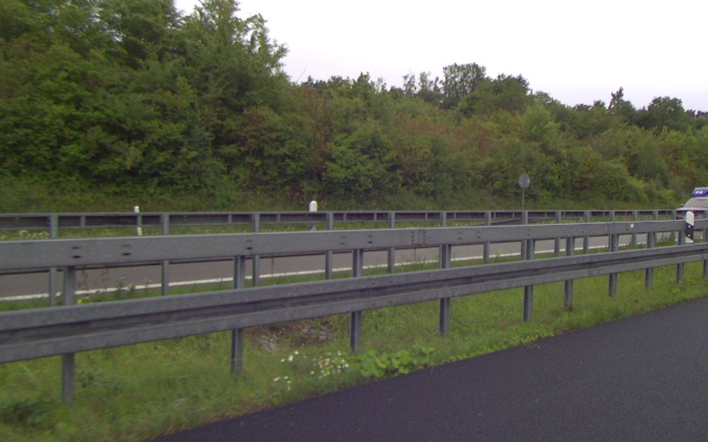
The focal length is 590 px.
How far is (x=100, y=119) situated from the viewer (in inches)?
798

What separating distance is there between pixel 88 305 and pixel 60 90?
15155 mm

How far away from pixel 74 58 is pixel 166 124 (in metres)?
3.57

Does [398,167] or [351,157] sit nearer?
[351,157]

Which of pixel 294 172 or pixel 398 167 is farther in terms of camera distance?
pixel 398 167

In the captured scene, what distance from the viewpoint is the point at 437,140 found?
31.0 m

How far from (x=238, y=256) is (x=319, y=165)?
70.0 feet

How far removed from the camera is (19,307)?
7040mm

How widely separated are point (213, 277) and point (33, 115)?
1224cm

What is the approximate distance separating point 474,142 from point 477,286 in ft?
105

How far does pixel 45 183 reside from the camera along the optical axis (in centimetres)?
1970

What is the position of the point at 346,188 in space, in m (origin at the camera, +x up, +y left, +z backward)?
(1.49, 0.33, -27.81)

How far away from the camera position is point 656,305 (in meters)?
8.39

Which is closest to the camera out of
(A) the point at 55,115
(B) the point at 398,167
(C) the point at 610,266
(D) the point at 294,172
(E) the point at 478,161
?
(C) the point at 610,266

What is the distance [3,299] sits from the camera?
7.34 metres

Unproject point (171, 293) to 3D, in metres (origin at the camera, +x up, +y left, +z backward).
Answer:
(-0.94, 2.48, -8.17)

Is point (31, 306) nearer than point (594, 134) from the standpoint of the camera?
Yes

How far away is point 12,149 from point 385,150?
15960 mm

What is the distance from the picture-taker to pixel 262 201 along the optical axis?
2448 cm

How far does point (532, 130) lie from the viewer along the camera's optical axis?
39223mm

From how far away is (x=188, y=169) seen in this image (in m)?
22.7

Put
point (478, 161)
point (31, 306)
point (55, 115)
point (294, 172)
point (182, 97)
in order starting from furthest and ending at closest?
point (478, 161) > point (294, 172) > point (182, 97) > point (55, 115) > point (31, 306)

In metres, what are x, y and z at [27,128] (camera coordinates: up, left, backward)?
(2.82, 10.25, -18.81)
